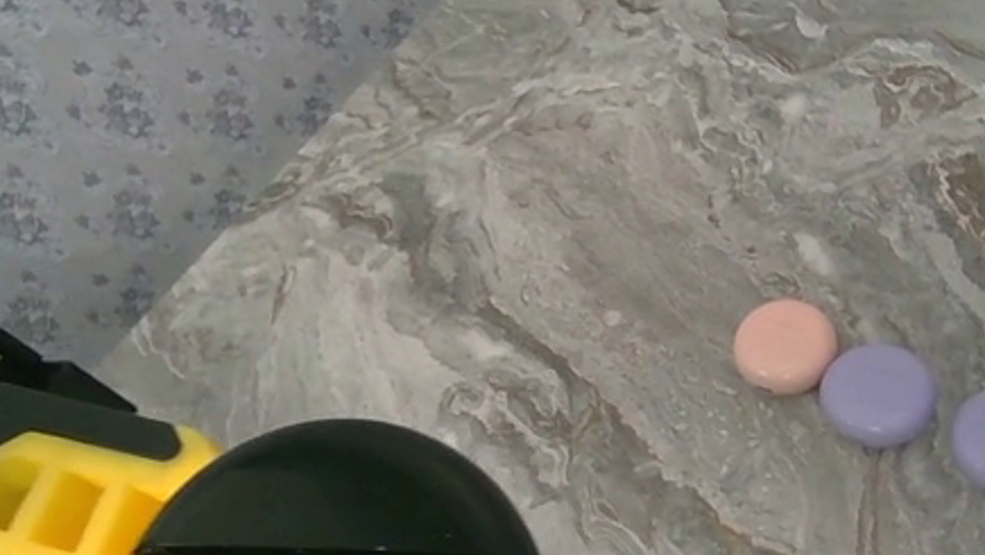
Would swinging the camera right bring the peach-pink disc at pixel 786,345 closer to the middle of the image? yes
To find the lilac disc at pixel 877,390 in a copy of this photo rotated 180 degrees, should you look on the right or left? left
